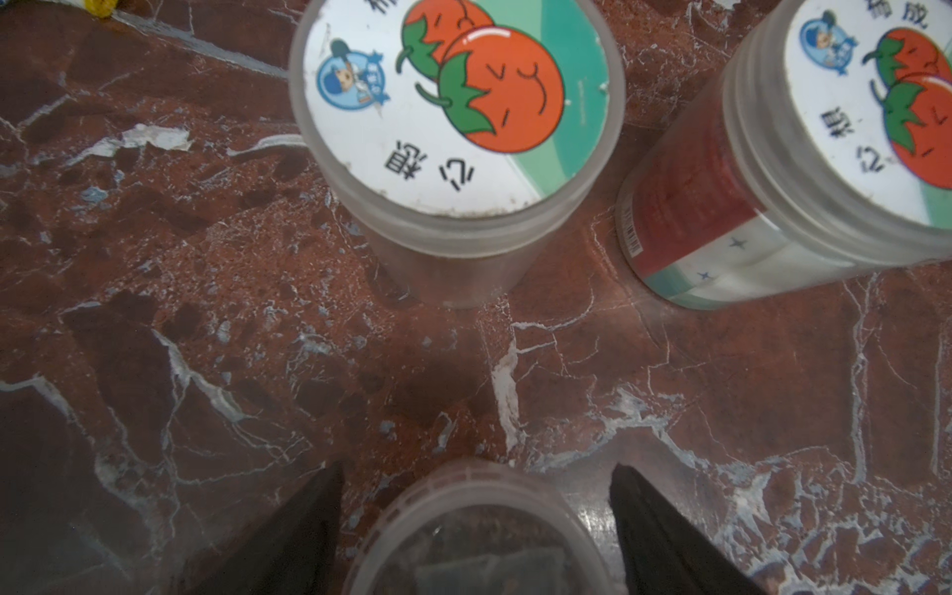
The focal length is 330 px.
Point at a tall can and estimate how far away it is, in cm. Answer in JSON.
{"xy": [457, 104], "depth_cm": 8.0}
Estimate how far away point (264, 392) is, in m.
0.144
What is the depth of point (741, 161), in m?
0.095
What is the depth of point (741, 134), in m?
0.094
